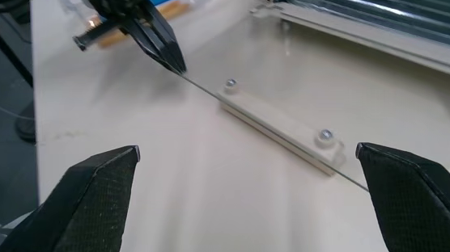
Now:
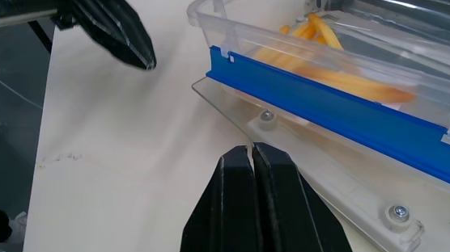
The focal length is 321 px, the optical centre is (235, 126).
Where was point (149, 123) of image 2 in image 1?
[134, 102]
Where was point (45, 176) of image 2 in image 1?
[48, 150]
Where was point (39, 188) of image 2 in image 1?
[44, 159]
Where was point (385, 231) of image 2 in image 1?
[319, 150]
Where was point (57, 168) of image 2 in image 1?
[58, 143]
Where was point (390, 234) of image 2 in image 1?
[322, 151]
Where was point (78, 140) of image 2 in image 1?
[73, 121]
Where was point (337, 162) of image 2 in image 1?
[285, 112]
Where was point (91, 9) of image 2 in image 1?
moved
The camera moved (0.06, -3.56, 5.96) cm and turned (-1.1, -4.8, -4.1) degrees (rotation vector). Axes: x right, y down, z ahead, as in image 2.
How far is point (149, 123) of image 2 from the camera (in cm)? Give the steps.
In image 1: (134, 102)
Lens distortion: small
Without the rotation = (134, 102) rotated by (1.1, 4.8, 4.1) degrees = (165, 90)
Shift in y = 90 - 123 = -33 px
Pixels from centre = 90 - 126 = -36 px
Depth = (focal length * move down - pixels from centre * move ahead) / shift = (321 * (-3.56) - (-36) * 5.96) / (-33) = (-1142.76 - (-214.56)) / (-33) = -928.2 / (-33) = 28.1 cm
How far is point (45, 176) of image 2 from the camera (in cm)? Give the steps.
In image 1: (48, 150)
Lens distortion: small
Without the rotation = (48, 150) rotated by (1.1, 4.8, 4.1) degrees = (82, 131)
Shift in y = 131 - 176 = -45 px
Pixels from centre = 131 - 126 = 5 px
Depth = (focal length * move down - pixels from centre * move ahead) / shift = (321 * (-3.56) - 5 * 5.96) / (-45) = (-1142.76 - 29.8) / (-45) = -1172.56 / (-45) = 26.1 cm
